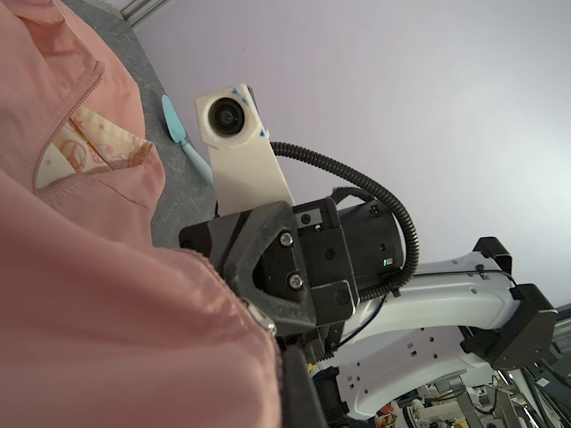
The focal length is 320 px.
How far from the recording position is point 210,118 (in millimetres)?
163

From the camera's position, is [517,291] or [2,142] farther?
[517,291]

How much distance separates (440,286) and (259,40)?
595 mm

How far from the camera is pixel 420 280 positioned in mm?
315

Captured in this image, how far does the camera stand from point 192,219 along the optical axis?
1.871 feet

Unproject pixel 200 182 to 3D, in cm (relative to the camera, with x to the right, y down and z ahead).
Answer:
(-17.7, -6.3, 65.3)

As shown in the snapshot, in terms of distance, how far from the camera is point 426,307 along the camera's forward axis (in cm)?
31.5

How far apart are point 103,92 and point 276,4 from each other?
0.416 metres

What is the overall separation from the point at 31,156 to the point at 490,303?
446 mm

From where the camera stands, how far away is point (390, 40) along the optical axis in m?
0.661

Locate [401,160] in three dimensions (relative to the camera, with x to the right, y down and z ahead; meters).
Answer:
(0.260, -0.115, 0.730)

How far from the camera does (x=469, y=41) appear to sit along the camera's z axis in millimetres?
651

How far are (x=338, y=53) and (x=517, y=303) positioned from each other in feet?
1.785

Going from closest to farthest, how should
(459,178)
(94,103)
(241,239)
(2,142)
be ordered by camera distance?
(241,239) < (2,142) < (94,103) < (459,178)

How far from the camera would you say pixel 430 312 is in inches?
12.63

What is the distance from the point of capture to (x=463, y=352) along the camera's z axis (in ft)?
1.294

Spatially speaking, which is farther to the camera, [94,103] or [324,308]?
[94,103]

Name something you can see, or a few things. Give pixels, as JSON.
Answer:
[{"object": "ribbed black cable", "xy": [365, 184]}]
